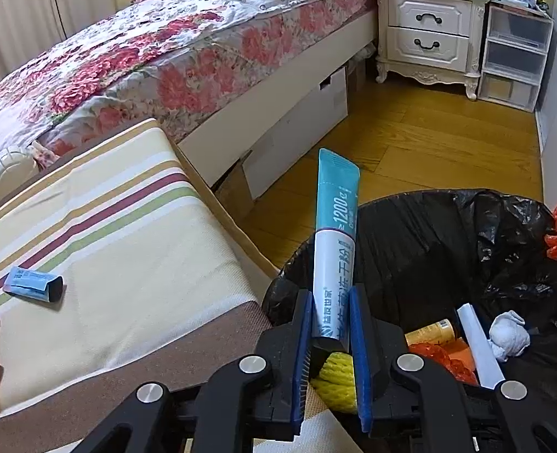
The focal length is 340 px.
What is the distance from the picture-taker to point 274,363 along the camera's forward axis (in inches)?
3.22

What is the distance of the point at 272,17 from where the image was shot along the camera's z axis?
80.7 centimetres

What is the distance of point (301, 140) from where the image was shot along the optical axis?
1216 mm

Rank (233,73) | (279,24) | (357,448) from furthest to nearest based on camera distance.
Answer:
(279,24) → (233,73) → (357,448)

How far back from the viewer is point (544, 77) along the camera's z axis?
1.123 m

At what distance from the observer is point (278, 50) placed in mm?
881

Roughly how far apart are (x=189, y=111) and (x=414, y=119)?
1.031 metres

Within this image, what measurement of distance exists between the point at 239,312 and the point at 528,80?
172.5 centimetres

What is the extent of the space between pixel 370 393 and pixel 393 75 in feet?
6.126

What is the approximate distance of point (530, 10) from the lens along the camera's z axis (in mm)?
915

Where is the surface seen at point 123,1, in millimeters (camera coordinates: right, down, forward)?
(-1540, -2023, 2373)

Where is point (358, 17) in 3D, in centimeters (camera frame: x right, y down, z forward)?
(31.8, -90.9, 123.1)

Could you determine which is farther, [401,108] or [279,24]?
[401,108]

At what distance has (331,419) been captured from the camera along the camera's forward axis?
0.112m

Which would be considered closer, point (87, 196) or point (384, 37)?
point (87, 196)

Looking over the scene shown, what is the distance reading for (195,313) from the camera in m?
0.155

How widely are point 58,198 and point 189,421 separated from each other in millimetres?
270
